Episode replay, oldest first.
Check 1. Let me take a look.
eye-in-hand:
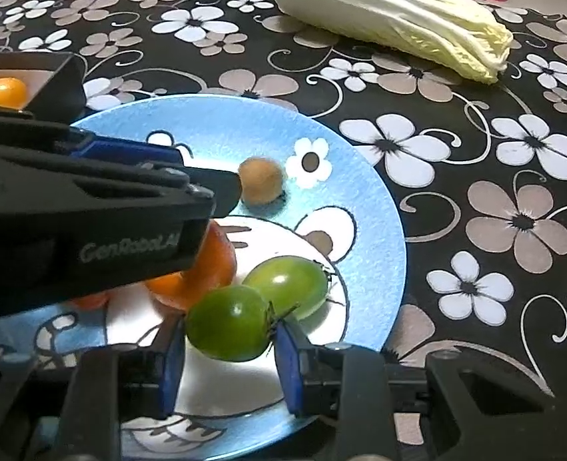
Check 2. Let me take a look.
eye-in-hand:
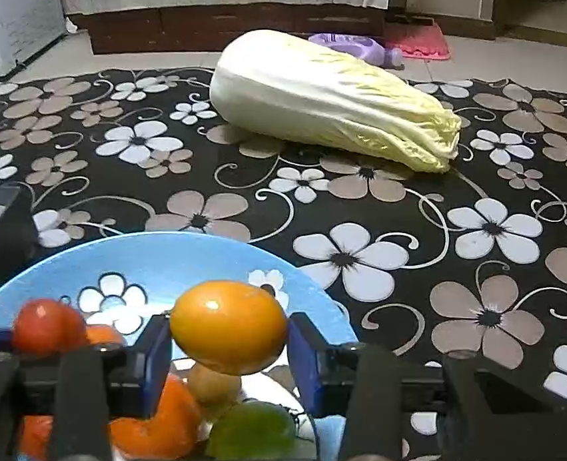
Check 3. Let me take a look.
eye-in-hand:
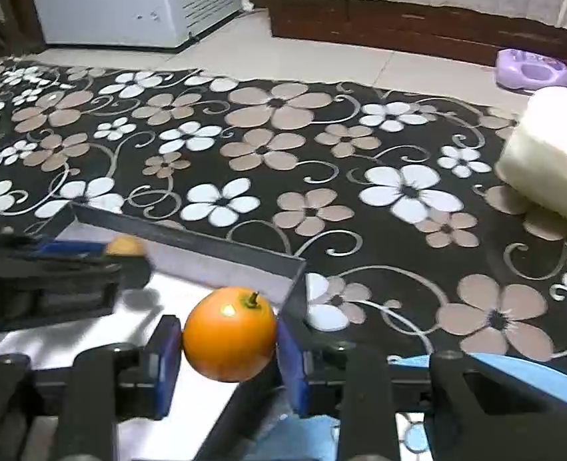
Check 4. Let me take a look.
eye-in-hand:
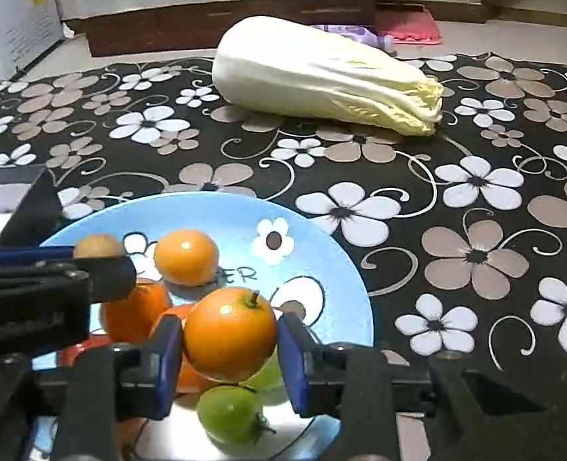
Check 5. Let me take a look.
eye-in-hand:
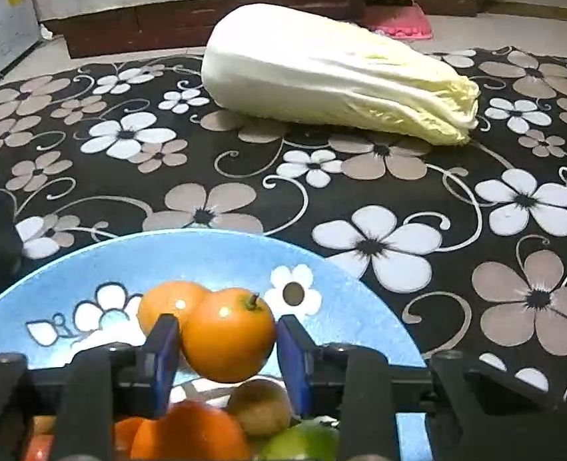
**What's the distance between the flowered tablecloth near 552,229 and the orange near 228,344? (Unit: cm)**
23

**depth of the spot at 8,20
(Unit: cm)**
172

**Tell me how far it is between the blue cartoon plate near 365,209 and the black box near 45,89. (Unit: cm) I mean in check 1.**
20

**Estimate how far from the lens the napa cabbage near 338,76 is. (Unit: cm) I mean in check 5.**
32

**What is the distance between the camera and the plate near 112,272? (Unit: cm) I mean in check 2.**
27

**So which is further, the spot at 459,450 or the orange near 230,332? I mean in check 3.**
orange near 230,332

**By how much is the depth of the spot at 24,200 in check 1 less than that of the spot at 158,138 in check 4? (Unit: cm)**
35

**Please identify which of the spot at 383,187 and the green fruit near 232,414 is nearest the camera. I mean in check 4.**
green fruit near 232,414

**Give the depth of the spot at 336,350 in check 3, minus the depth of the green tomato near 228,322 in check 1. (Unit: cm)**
-3

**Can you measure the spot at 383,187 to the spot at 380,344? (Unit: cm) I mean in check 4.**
14

